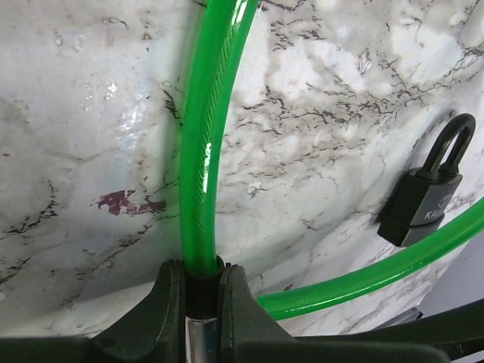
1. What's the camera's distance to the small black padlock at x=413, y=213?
approximately 235 millimeters
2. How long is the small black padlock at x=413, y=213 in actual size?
approximately 91 millimeters
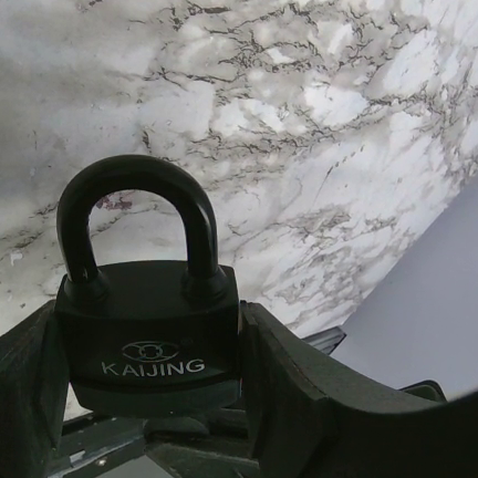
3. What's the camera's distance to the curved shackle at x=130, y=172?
approximately 101 millimeters
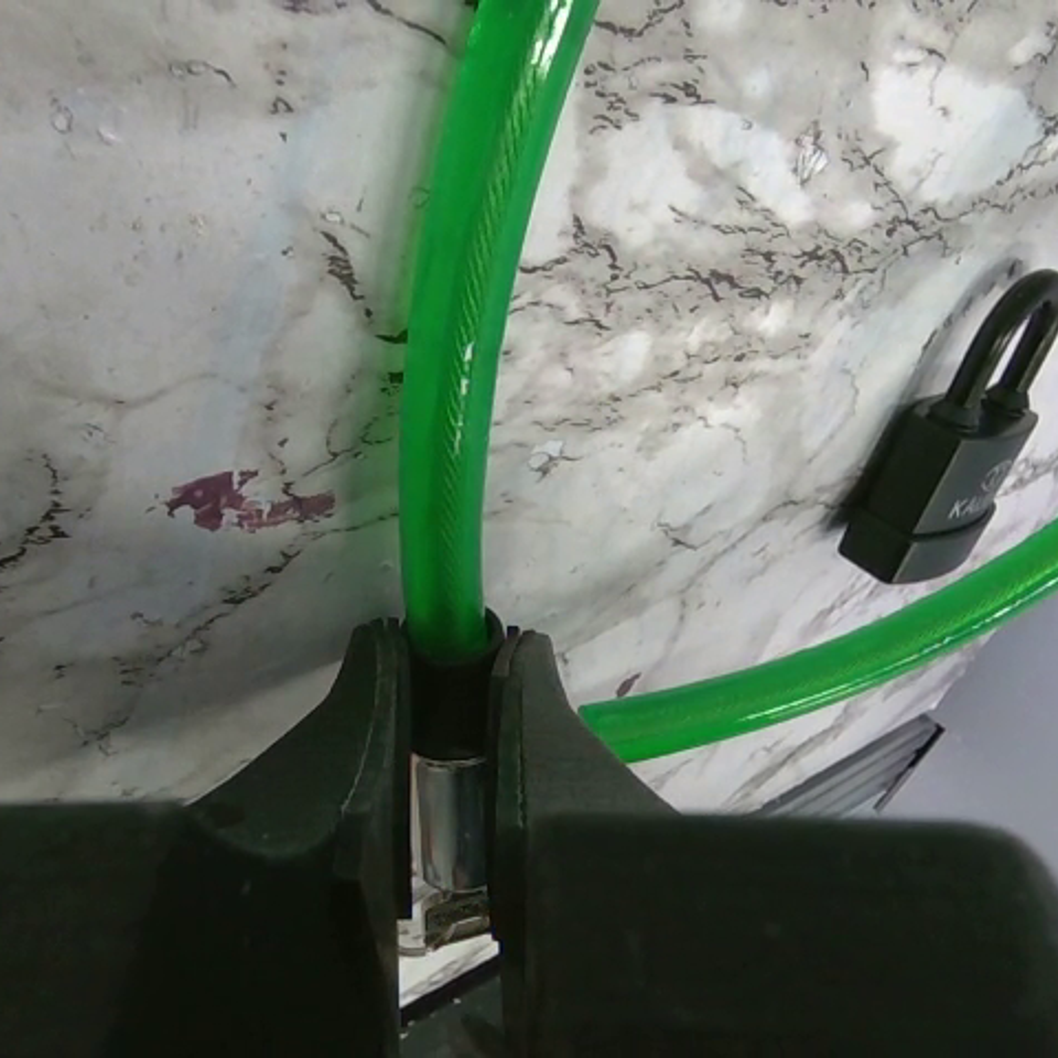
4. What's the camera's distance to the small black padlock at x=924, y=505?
approximately 237 millimeters
